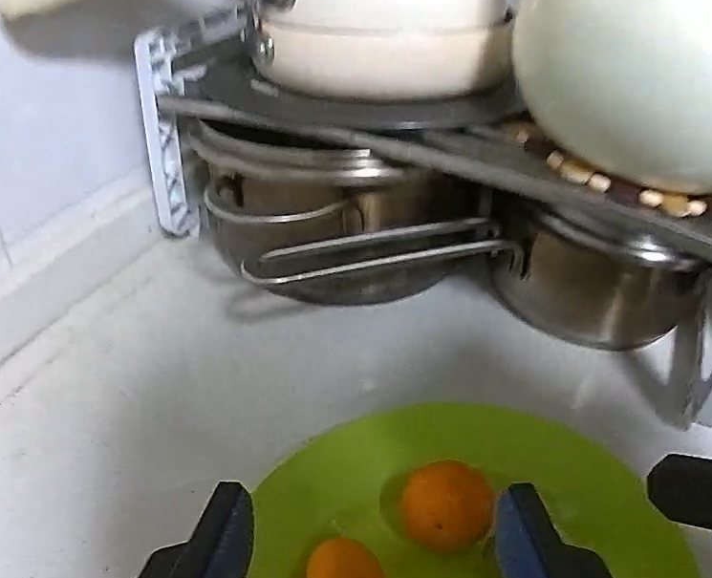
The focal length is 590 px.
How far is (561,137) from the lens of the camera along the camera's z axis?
0.270 meters

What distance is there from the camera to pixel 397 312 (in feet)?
1.270

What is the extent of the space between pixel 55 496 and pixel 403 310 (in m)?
0.244

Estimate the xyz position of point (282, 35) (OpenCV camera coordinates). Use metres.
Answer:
(-0.043, -0.147, 0.316)

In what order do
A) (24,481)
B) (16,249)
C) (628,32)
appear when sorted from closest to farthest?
(628,32)
(24,481)
(16,249)

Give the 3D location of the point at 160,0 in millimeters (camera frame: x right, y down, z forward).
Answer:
(-140, -209, 369)

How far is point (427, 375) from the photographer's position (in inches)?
13.50

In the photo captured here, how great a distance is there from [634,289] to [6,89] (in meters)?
0.399

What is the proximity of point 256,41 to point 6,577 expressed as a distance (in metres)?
0.327

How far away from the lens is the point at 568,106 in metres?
0.251

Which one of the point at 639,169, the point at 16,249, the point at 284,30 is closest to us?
the point at 639,169

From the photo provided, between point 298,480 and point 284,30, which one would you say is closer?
point 298,480

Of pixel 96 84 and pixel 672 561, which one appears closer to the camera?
pixel 672 561

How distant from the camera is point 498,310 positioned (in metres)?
0.391

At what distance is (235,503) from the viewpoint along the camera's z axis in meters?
0.109

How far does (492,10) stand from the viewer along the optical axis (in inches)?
12.23

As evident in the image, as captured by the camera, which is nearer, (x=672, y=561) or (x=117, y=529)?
(x=672, y=561)

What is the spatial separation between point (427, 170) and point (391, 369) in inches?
4.66

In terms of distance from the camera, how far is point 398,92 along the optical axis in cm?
31.6

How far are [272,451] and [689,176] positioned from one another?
9.85 inches

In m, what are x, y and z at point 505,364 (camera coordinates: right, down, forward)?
(0.091, 0.046, 0.350)

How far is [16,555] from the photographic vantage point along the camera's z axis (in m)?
0.236

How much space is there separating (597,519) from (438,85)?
244mm
